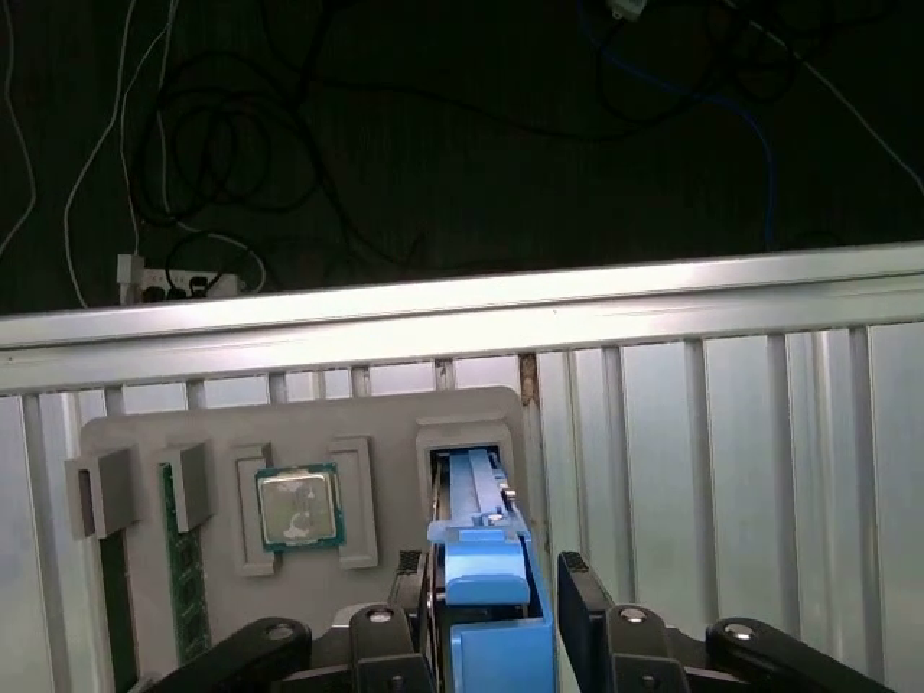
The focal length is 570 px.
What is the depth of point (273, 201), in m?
1.10
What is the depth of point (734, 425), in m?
0.27
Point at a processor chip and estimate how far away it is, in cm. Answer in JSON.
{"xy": [298, 508], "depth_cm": 25.3}
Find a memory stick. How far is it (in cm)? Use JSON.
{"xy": [181, 565], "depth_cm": 24.8}
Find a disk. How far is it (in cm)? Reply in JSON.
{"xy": [482, 521], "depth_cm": 14.5}
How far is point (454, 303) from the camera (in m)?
0.27
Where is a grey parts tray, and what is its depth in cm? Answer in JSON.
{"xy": [217, 435], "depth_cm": 26.2}
